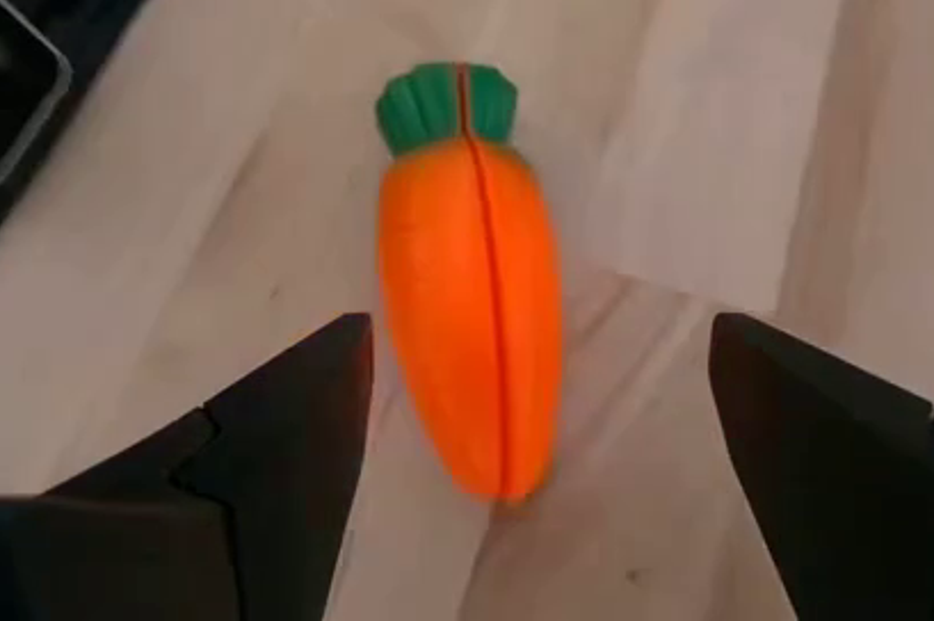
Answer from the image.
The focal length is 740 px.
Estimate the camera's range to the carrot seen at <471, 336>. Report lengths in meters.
0.134

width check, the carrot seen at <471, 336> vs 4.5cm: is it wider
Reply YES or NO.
NO

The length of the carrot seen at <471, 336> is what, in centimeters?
8.7

